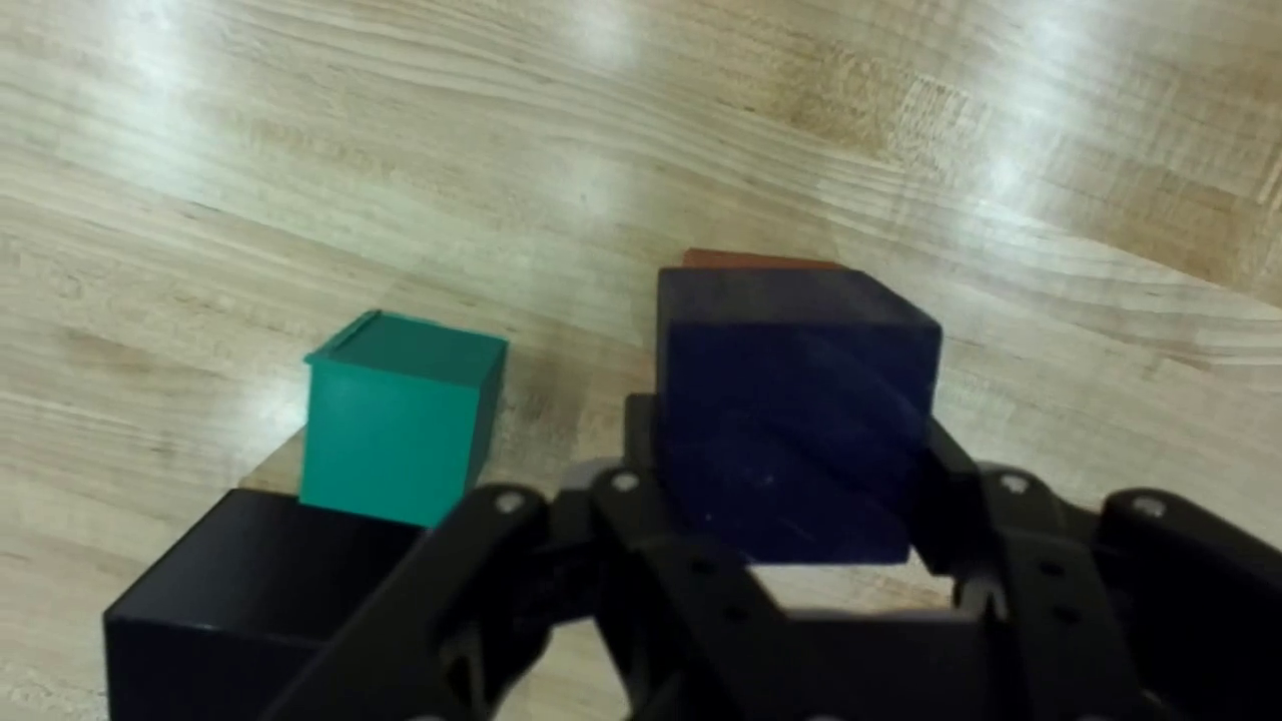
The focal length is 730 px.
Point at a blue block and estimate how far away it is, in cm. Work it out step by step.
Location: (798, 351)
Edge pixels: (661, 414), (929, 417)
Span in pixels = √((929 − 661)² + (417 − 414)²) = 268 px
Real span ≈ 5.0 cm
Distance from the camera = focal length × real span ÷ span in pixels = 730 × 5.0 ÷ 268 = 13.6 cm
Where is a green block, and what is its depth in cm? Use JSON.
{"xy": [407, 374], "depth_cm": 19.2}
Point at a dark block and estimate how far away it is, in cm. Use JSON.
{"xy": [215, 627], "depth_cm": 18.9}
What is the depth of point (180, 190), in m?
0.221
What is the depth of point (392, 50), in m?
0.210
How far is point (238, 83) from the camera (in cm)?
21.2
